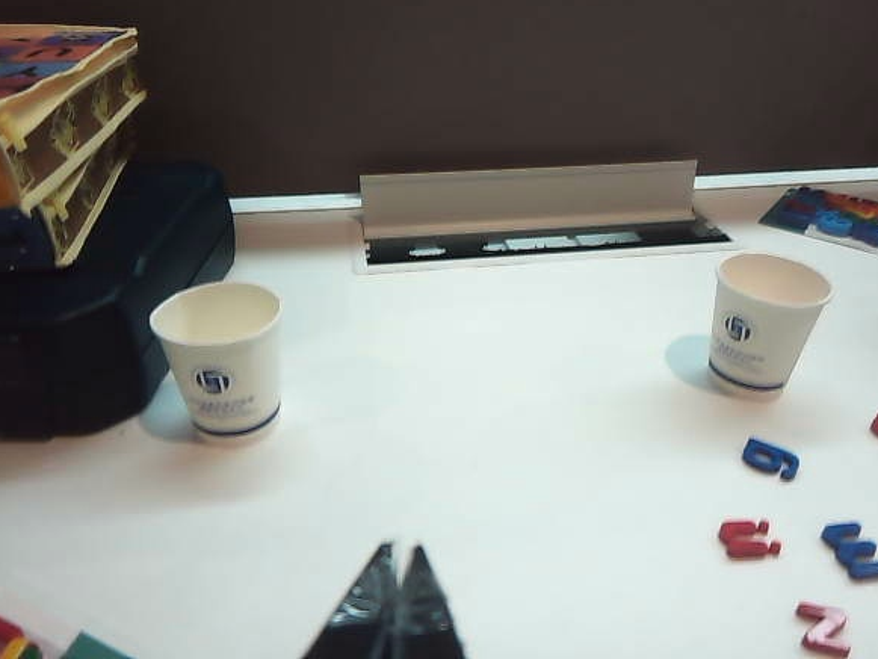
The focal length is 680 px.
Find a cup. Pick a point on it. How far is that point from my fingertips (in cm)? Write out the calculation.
Where the fingertips would meet: at (399, 573), depth: about 9.5 cm
Cup: at (777, 322), depth: about 43.7 cm
Ahead = object depth - fingertip depth = 43.7 - 9.5 = 34.2 cm
Right of the fingertips: about 20.7 cm
Down from the fingertips: about -2.2 cm
Straight-line distance = sqrt(ahead^2 + right^2 + down^2) = sqrt(34.2^2 + 20.7^2 + (-2.2)^2) = 40.0 cm
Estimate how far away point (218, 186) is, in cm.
59.3
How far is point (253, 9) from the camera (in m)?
0.630
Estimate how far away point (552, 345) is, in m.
0.537
